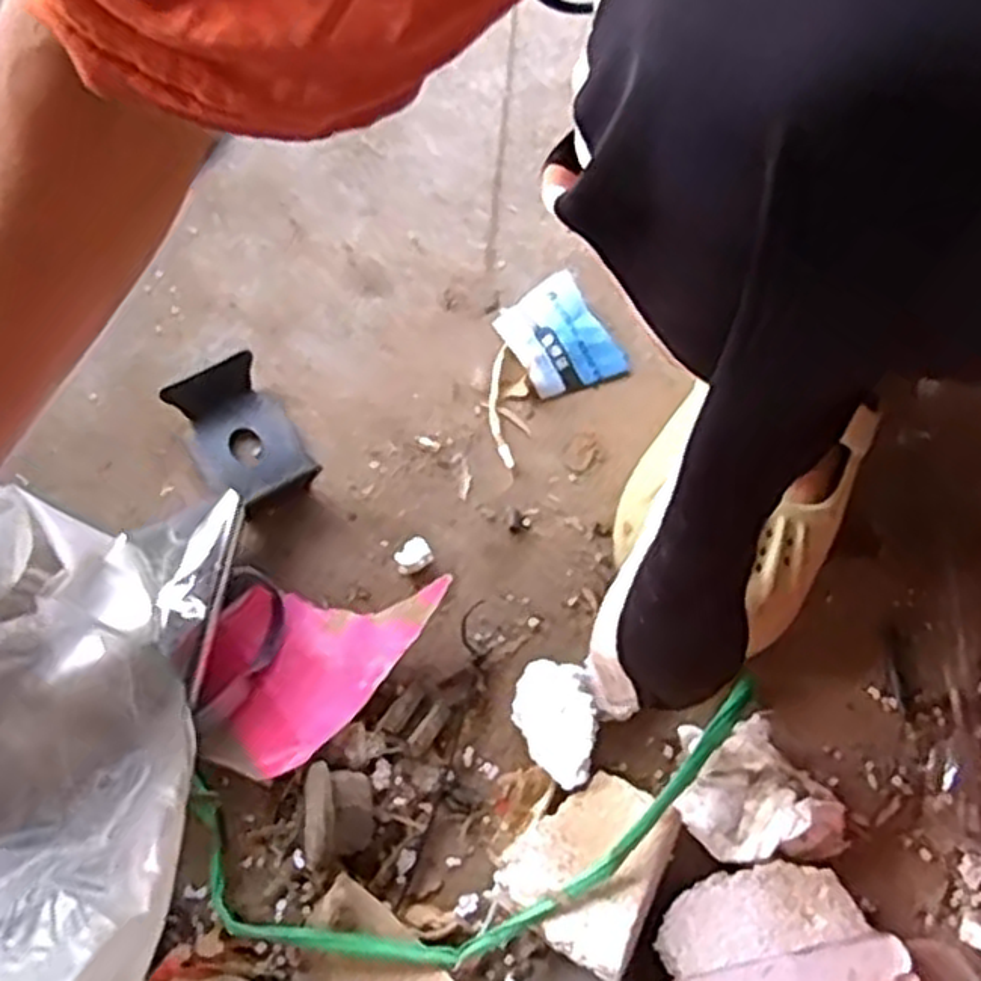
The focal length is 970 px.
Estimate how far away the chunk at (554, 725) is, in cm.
45.0
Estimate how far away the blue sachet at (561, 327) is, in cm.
56.1
